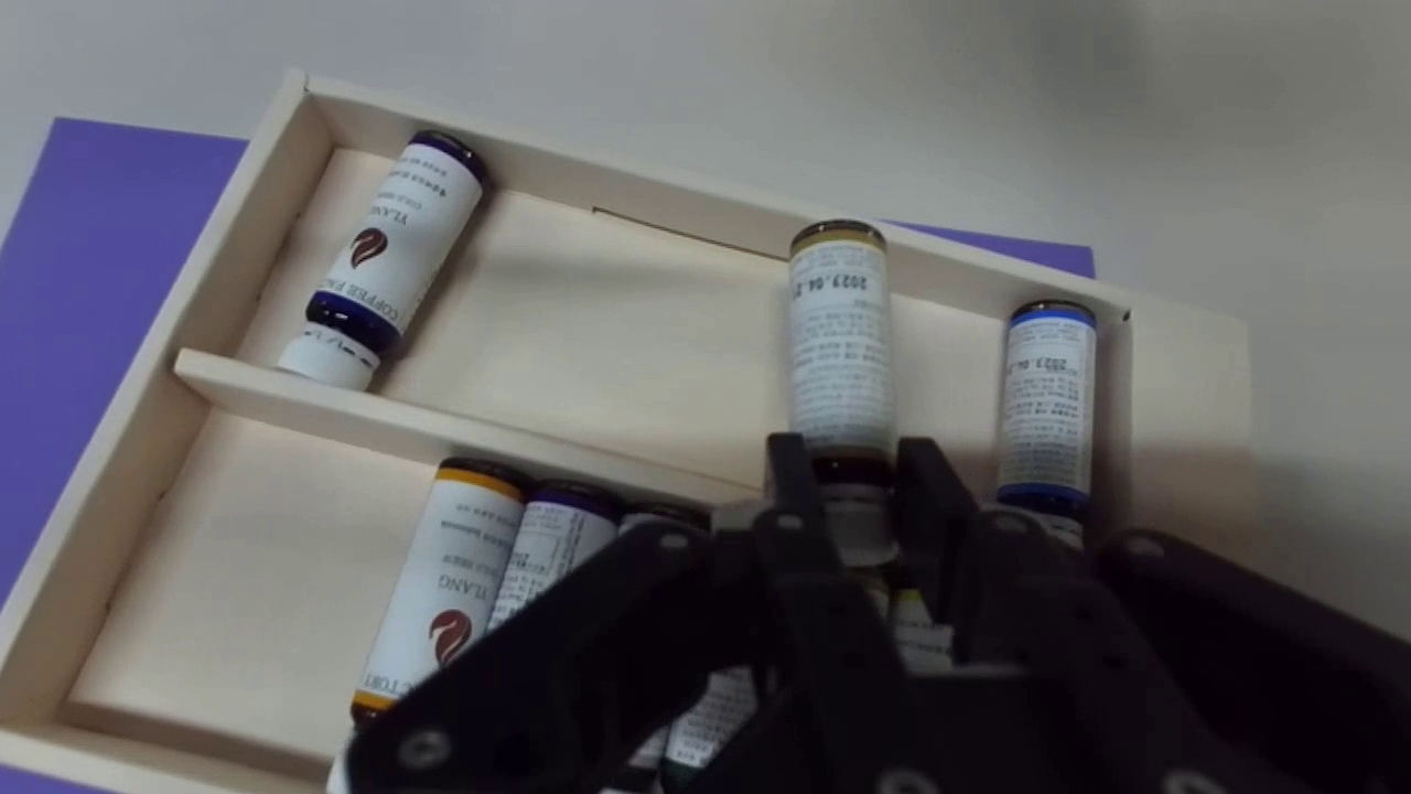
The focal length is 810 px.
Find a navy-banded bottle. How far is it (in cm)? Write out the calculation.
Position in the image: (402, 237)
Edge pixels: (316, 381), (463, 143)
Apparent size = sqrt((463 - 316)**2 + (381 - 143)**2) = 280 px
Real size ~ 7.7 cm
Depth = focal length * real size / apparent size = 810 * 7.7 / 280 = 22.3 cm
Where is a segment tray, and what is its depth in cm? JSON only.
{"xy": [660, 196], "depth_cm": 23.9}
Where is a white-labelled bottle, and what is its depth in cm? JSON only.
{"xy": [842, 342], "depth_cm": 18.1}
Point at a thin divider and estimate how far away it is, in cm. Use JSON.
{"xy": [463, 435], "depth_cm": 19.8}
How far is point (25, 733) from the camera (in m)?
0.166
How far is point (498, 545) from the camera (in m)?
0.194
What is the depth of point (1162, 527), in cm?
21.2
